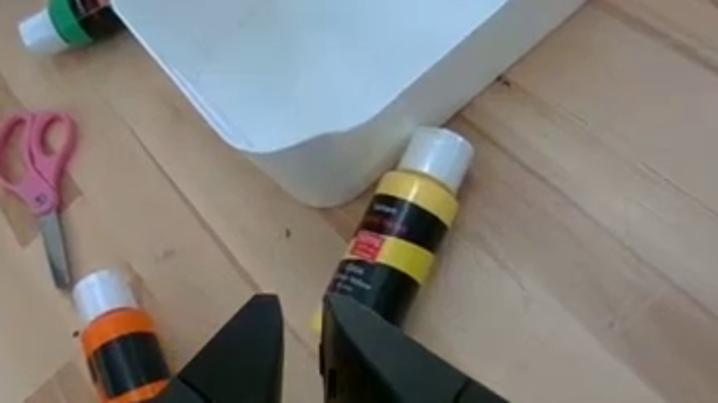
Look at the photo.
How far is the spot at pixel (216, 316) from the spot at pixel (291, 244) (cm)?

4.9 cm

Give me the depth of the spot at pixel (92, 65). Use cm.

38.9 cm

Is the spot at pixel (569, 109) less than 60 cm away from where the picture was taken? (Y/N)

Y

